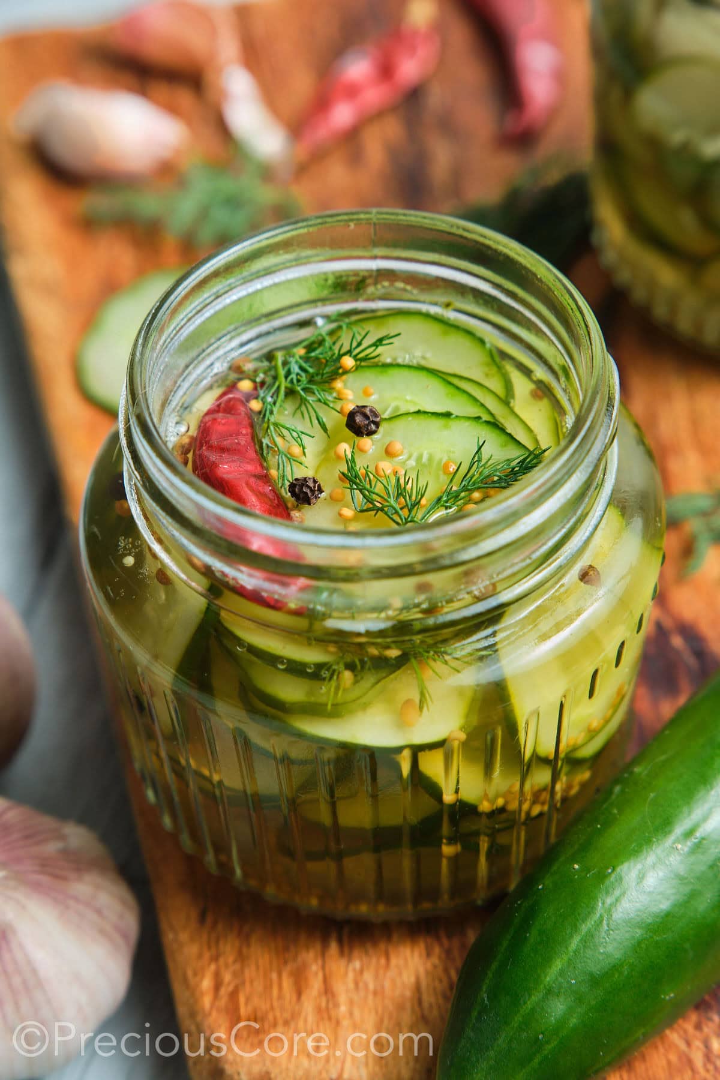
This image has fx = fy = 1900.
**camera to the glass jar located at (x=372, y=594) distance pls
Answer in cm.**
23.9 cm

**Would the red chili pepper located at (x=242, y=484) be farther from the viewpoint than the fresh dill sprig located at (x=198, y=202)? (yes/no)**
no

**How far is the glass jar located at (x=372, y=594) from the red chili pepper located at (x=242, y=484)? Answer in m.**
0.027 m

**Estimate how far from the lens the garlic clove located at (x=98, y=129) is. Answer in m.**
0.398 m

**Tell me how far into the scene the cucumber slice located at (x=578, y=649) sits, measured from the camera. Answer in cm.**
25.5 cm

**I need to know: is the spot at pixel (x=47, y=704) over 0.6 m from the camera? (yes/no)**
no

